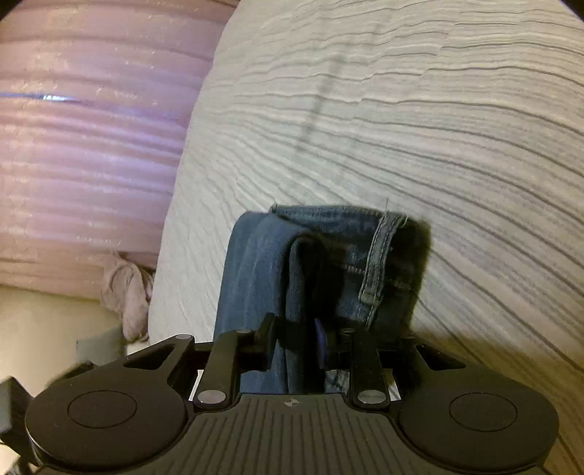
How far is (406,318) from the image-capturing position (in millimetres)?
118

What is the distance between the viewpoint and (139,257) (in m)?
1.734

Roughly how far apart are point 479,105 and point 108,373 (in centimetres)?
19.4

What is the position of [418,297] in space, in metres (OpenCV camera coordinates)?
(0.062, 0.021, 0.114)

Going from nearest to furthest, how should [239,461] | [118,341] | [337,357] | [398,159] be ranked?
[239,461] < [337,357] < [398,159] < [118,341]

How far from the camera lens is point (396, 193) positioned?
0.150 meters

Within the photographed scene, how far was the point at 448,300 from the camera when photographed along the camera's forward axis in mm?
114

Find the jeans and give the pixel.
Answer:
(321, 277)

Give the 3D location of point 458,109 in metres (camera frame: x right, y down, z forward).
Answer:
(0.096, -0.080, 0.112)

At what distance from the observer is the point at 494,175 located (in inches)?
3.79

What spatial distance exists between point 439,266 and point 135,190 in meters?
1.788

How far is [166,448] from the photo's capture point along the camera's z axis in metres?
0.038

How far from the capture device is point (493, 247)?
0.096 metres

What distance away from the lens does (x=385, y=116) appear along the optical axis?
0.522 feet

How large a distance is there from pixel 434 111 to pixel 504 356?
0.137 meters

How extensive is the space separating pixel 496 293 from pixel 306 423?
101 millimetres

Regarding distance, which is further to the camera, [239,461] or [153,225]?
[153,225]

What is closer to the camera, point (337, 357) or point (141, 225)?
point (337, 357)
